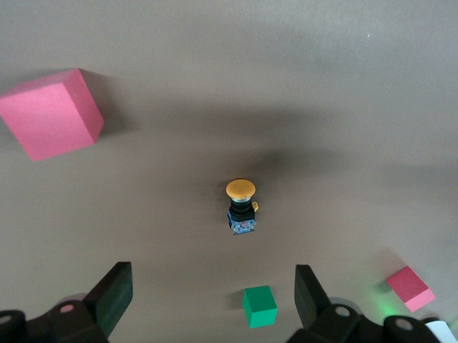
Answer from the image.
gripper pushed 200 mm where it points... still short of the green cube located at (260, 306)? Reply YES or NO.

YES

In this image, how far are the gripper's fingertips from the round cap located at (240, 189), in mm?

209 mm

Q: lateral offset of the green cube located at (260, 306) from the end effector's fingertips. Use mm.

61 mm to the right

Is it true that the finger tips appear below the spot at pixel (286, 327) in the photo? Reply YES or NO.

NO

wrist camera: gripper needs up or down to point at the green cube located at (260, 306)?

Down

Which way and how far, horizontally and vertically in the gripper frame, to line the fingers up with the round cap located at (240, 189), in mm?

23 mm to the right / 24 mm up

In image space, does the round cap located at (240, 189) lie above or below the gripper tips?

Above

